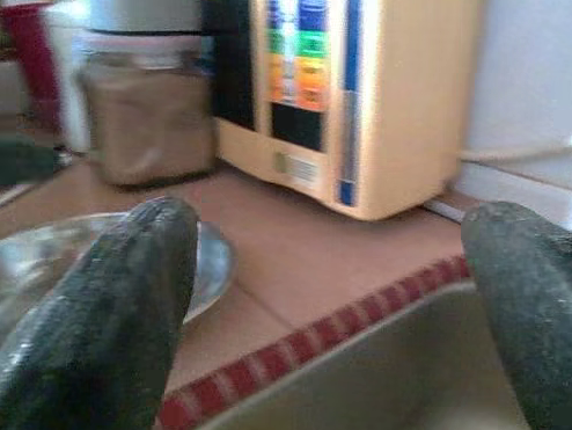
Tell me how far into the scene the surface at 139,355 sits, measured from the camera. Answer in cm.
6.8 cm

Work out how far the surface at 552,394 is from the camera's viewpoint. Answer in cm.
6.6 cm

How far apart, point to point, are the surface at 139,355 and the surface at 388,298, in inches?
10.5 in

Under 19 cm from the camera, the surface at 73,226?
no

